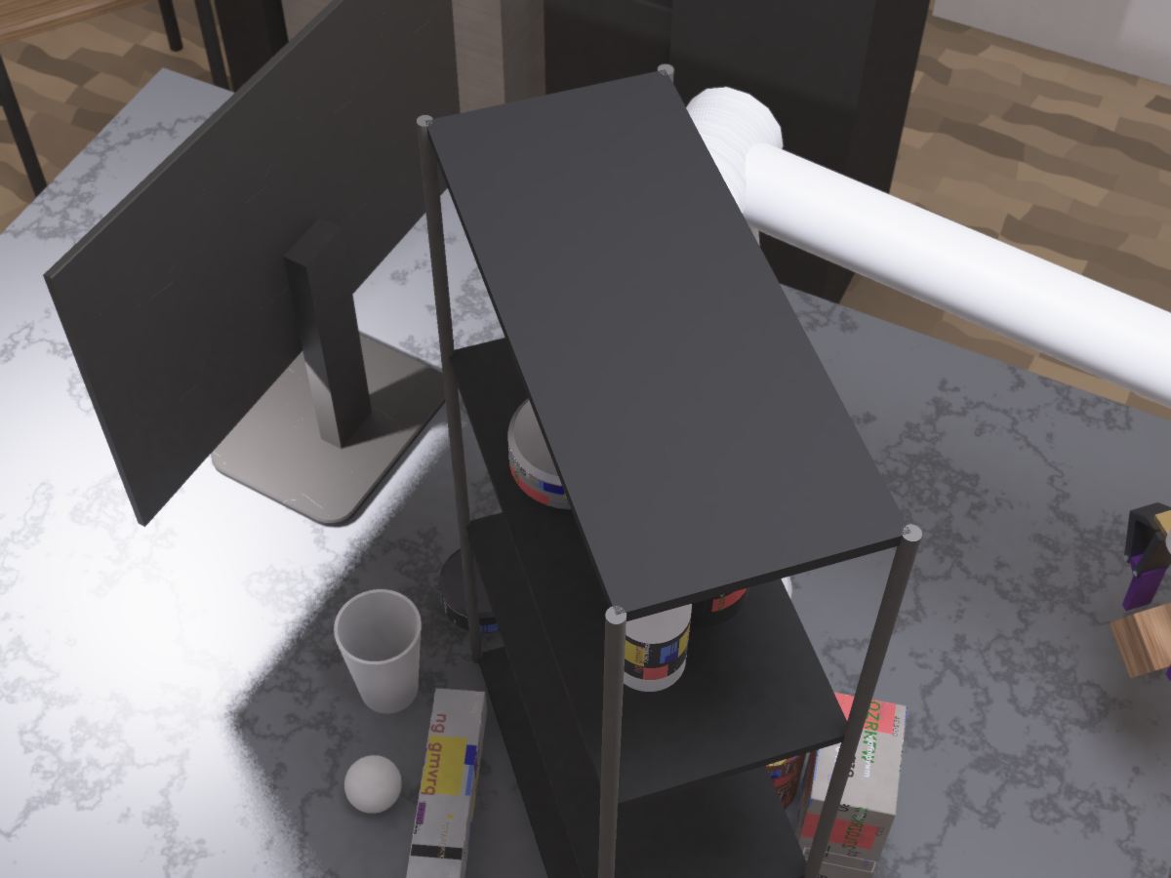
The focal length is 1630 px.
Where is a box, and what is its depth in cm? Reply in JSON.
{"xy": [861, 793], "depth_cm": 126.7}
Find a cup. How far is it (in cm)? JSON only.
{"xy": [379, 639], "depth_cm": 148.7}
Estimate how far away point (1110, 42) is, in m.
3.40
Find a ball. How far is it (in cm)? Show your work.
Pixel: (373, 783)
Endpoints: (353, 764), (393, 804)
Size in pixels = sqrt((393 - 353)^2 + (804 - 764)^2) = 57 px
True size ≈ 4.8 cm
Depth = focal length * true size / size in pixels = 1630 * 4.8 / 57 = 137.3 cm
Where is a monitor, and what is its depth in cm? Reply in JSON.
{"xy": [269, 274], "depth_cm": 144.5}
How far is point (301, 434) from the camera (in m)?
1.67
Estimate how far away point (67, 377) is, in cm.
172.6
